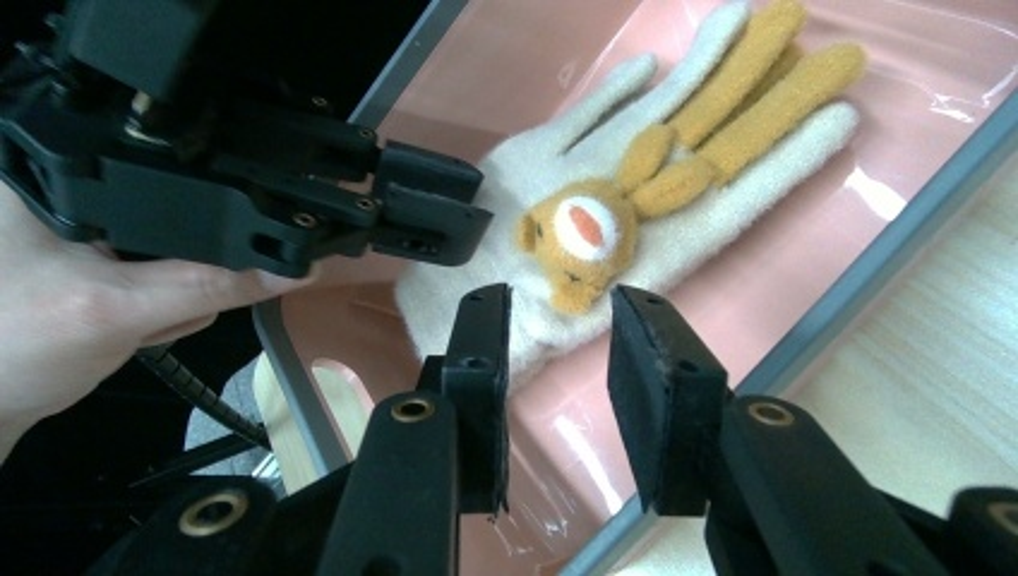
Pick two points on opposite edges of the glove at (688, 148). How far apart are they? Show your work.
True size ≈ 19.6 cm
Edge pixels: (410, 332), (843, 46)
Size in the image = √((843 - 410)² + (332 - 46)²) = 519 px
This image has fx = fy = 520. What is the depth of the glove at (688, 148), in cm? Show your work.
Depth = focal length × true size / size in the image = 520 × 19.6 / 519 = 19.6 cm
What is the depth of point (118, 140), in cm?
13.9
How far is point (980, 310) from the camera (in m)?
0.160
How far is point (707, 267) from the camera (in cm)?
21.0
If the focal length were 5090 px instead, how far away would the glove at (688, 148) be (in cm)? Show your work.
Depth = focal length × true size / size in the image = 5090 × 19.6 / 519 = 192.2 cm
